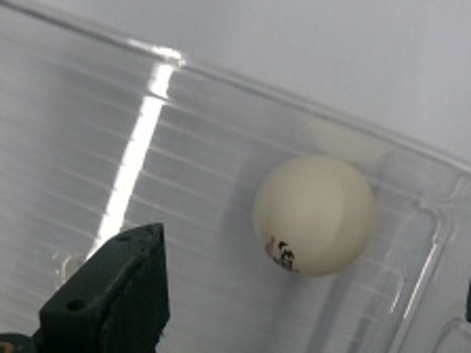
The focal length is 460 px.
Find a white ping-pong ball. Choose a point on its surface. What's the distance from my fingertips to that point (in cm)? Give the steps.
Where the fingertips would meet: at (318, 255), depth ≈ 11.4 cm
White ping-pong ball: at (314, 215), depth ≈ 13.7 cm
Ahead = object depth - fingertip depth = 13.7 - 11.4 = 2.3 cm
Right of the fingertips ≈ 0.1 cm
Down from the fingertips ≈ -1.0 cm
Total distance = √(ahead² + right² + down²) = √(2.3² + 0.1² + (-1.0)²) = 2.5 cm
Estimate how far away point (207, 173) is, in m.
0.181
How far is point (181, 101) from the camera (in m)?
0.179
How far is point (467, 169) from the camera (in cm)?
17.6
